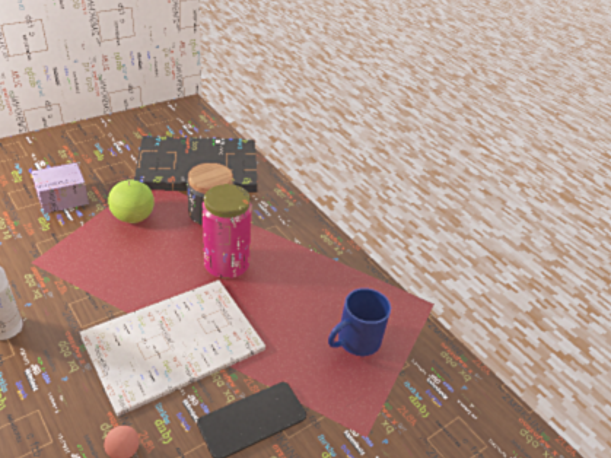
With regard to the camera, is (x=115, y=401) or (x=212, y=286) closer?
(x=115, y=401)

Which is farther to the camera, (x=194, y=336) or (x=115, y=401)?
(x=194, y=336)

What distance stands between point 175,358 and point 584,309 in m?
1.575

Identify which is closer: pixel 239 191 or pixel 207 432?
pixel 207 432

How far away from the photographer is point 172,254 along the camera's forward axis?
3.470ft

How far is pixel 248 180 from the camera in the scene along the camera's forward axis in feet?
3.975

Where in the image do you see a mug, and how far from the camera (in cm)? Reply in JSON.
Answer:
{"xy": [359, 331], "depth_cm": 88.7}

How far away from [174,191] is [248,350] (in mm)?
432

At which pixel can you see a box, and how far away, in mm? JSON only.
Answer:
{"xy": [60, 187], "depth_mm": 1090}

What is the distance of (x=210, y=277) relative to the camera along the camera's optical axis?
3.356 ft

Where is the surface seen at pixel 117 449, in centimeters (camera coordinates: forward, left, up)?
(73.7, 23.7, -27.9)

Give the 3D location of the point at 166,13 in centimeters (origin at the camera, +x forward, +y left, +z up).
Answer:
(133.2, 31.1, 48.2)

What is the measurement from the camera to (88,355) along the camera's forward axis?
881 mm

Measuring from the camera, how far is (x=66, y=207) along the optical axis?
1122 mm

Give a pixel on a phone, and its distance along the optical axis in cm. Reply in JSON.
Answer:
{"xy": [250, 420], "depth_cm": 81.2}

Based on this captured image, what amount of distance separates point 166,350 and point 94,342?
0.361 feet

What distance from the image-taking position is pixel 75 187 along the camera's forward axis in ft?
3.621

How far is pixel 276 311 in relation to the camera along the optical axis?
3.210 ft

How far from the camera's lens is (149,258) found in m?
1.044

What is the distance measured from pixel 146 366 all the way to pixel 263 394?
17.7cm
